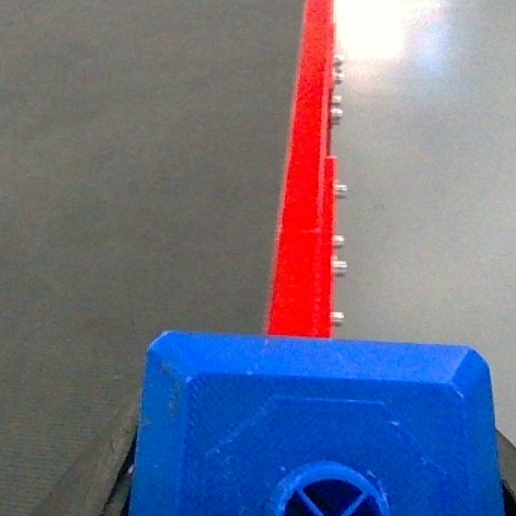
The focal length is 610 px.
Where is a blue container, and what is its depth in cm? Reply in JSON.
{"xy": [313, 469], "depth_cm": 6.6}
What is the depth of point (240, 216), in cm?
44.6
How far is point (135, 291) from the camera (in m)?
0.395
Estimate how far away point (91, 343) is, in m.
0.364
